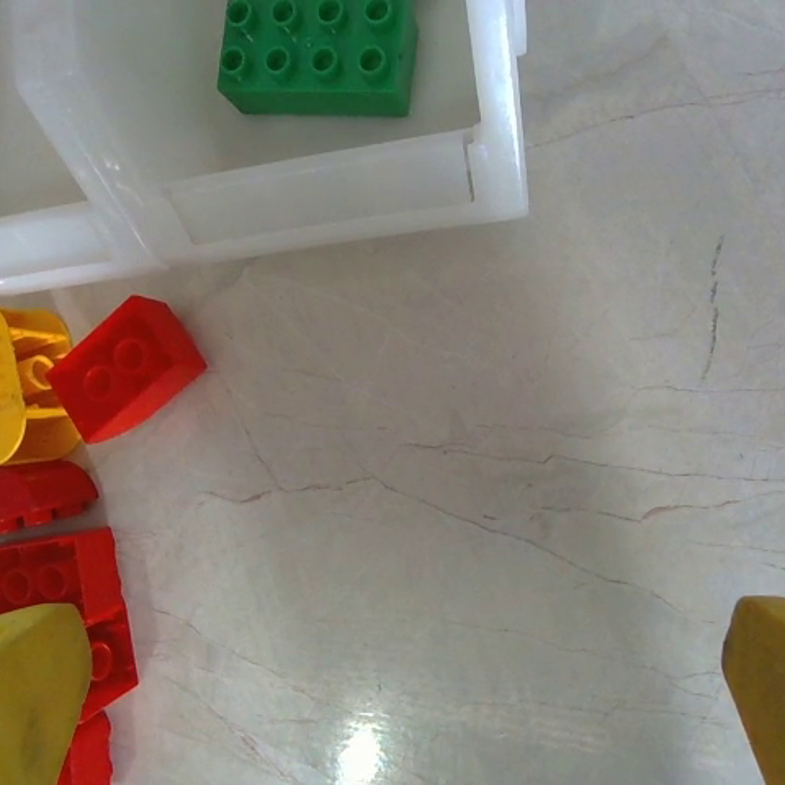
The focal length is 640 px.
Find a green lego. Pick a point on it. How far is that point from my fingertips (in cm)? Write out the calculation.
Where the fingertips would meet: at (404, 636), depth: about 9.3 cm
Green lego: at (295, 56), depth: about 21.2 cm
Ahead = object depth - fingertip depth = 21.2 - 9.3 = 11.9 cm
Right of the fingertips: about -3.4 cm
Down from the fingertips: about -14.7 cm
Total distance = sqrt(ahead^2 + right^2 + down^2) = sqrt(11.9^2 + (-3.4)^2 + (-14.7)^2) = 19.2 cm
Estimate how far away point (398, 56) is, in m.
0.204
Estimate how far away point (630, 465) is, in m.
0.205
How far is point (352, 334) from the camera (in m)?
0.229
